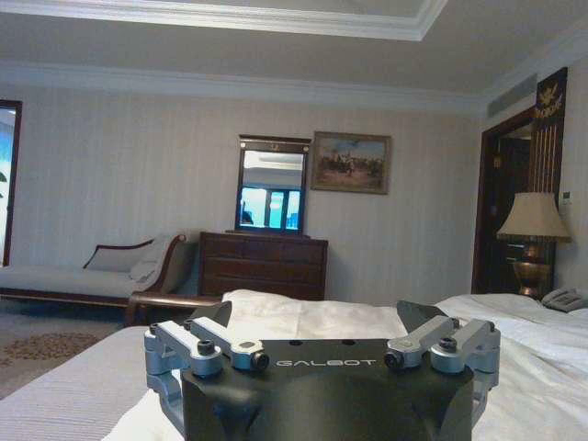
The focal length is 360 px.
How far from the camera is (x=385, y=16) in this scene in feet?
8.88

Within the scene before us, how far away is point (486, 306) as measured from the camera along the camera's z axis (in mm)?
1576

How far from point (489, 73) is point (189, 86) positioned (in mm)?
2894

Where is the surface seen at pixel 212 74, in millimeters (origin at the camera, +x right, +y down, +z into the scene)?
(-844, -1538, 3693)

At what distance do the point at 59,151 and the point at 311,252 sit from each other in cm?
283.2

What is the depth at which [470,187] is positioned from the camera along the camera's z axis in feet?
12.27

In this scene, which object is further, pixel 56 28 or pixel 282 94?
pixel 282 94

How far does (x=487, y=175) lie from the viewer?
11.793ft

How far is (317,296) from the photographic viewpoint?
127.50 inches

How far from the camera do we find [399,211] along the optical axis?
3.73 metres

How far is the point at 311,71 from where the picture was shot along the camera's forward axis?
345.4 cm

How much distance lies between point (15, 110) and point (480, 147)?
191.01 inches

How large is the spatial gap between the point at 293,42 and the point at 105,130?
2.17 m

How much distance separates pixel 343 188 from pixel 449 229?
1.18 m

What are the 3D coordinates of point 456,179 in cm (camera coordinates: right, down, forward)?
(167.0, -47.1, 374.0)

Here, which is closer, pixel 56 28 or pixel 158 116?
pixel 56 28

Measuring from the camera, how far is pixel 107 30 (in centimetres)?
295.6

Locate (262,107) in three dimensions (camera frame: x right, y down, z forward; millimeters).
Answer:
(-339, -1212, 3744)

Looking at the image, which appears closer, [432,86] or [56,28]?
[56,28]

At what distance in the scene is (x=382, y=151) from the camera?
12.263 ft

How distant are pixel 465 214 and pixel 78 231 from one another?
4005 millimetres
